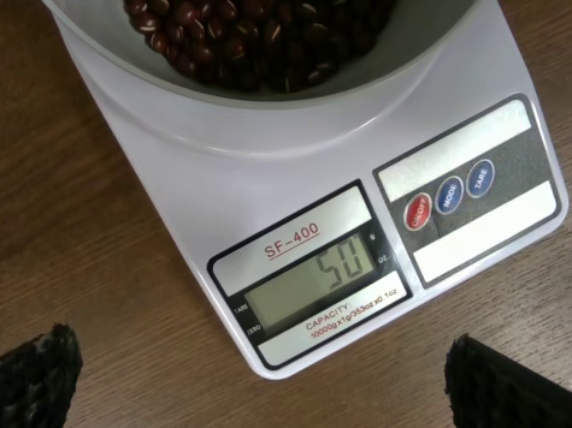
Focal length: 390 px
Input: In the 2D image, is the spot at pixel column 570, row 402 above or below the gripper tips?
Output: Below.
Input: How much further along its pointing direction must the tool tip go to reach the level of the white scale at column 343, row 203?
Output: Approximately 6.8 centimeters.
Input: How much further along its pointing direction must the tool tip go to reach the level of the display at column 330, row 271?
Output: Approximately 6.1 centimeters.
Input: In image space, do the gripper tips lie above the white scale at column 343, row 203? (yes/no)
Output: No.
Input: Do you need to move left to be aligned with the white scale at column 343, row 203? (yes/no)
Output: No.
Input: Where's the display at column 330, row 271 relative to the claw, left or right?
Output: Right.
